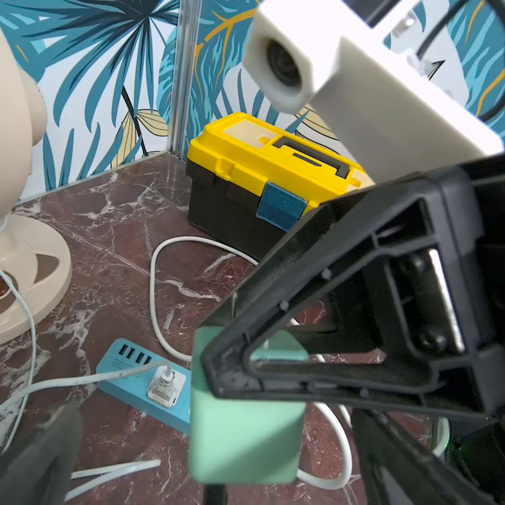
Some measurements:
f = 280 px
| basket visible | 0 |
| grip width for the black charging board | not visible |
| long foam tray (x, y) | not in frame |
